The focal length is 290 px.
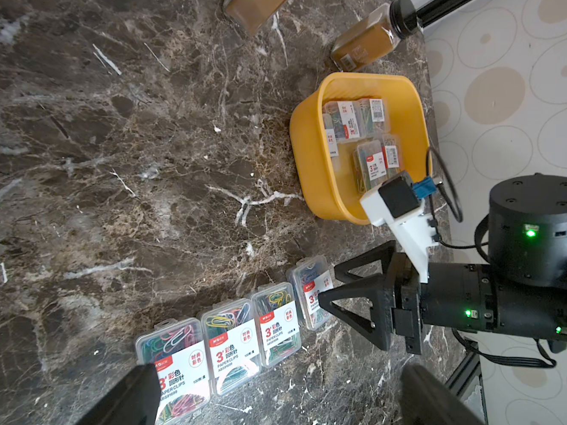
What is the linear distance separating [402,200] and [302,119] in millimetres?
139

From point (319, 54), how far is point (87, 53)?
287 mm

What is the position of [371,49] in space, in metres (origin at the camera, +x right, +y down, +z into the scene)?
(0.116, -0.202, 0.384)

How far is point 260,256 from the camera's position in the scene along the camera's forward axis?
31.5 centimetres

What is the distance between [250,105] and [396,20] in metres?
0.20

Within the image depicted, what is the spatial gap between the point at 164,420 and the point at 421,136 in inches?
18.44

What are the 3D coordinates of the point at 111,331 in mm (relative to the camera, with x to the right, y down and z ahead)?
(-135, 87, 220)

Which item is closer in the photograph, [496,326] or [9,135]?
[9,135]

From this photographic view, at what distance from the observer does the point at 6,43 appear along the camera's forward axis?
7.67 inches

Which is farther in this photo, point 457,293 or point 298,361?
point 298,361

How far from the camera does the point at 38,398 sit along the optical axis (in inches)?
7.47

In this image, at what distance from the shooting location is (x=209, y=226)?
0.918ft

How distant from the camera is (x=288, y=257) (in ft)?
1.11

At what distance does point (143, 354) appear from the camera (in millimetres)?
214

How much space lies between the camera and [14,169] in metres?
0.19

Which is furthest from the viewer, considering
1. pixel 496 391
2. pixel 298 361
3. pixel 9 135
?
pixel 496 391

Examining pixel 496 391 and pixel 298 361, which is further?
pixel 496 391

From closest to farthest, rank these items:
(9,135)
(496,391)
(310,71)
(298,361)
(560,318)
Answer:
(9,135), (560,318), (298,361), (310,71), (496,391)

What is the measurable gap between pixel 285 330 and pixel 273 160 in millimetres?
177

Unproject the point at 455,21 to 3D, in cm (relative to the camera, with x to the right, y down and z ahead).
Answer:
(38.1, -39.6, 64.6)

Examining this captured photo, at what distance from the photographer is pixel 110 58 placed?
0.24m

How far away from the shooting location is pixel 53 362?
0.643ft

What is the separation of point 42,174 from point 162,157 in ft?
0.28
